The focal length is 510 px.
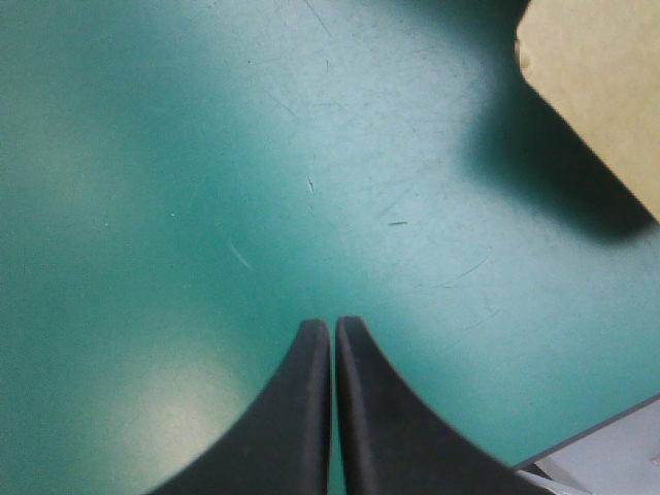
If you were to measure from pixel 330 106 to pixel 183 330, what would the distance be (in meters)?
0.149

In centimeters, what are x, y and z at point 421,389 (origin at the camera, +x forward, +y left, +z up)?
(25.9, -4.8, -8.5)

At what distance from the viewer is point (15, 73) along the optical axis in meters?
0.312

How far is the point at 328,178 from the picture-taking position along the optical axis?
0.283 m

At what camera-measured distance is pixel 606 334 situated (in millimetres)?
255

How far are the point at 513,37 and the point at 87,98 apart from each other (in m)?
0.248

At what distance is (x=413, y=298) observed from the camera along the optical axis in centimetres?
26.8

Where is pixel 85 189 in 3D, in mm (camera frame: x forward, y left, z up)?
(296, 139, 19)

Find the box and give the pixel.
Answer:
(598,93)

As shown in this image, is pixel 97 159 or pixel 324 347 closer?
pixel 324 347

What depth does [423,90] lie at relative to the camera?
0.930 feet

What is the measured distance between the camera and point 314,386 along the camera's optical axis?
3.39 inches

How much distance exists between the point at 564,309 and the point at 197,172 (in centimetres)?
20.9

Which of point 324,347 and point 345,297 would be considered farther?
point 345,297

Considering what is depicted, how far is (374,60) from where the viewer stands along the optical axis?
29.0cm

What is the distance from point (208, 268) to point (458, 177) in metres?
0.145

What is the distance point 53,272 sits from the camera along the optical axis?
0.951ft
